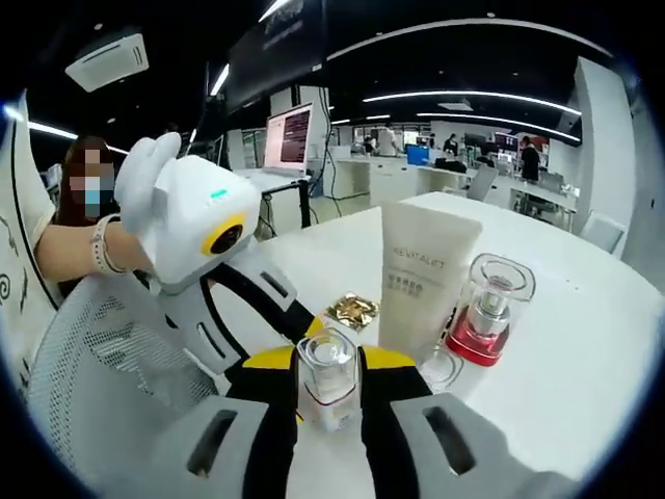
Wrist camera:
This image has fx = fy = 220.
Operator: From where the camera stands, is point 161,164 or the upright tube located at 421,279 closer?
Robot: point 161,164
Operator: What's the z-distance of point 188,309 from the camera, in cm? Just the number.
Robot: 11.4
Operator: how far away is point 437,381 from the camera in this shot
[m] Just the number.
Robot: 0.085
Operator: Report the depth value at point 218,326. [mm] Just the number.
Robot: 122
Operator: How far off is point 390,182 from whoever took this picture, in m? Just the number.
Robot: 2.717
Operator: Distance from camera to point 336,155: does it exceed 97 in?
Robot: yes
